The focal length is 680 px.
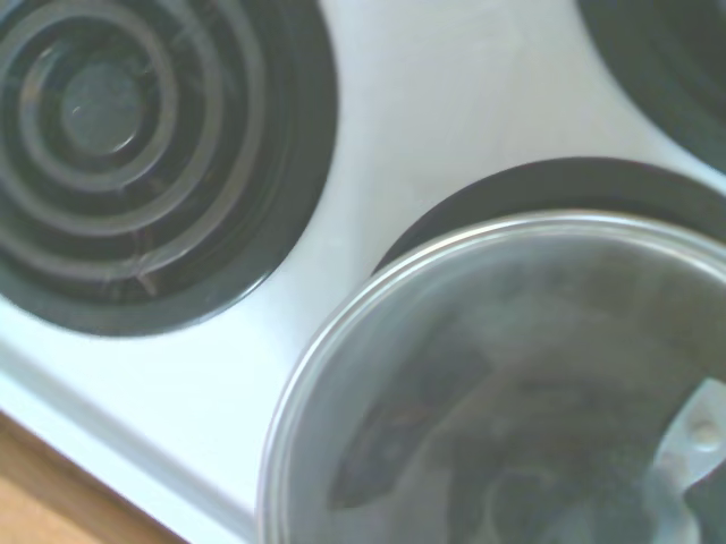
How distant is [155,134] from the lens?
0.867 ft

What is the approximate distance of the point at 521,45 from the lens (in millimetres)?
252

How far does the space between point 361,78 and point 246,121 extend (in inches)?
1.85

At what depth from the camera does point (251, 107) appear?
0.858 ft

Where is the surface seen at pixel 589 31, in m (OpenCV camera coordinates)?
(0.078, -0.089, 0.248)

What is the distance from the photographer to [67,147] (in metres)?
0.27

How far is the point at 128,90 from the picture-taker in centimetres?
26.4

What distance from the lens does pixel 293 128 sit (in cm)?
26.1

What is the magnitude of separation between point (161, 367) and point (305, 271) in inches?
2.73

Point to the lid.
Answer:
(511, 387)

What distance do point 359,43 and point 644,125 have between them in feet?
0.36

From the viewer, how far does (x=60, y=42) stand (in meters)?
0.27

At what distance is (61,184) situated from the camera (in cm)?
26.9

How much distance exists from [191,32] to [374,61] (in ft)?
0.23

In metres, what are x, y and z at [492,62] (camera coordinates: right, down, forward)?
(0.045, -0.079, 0.253)
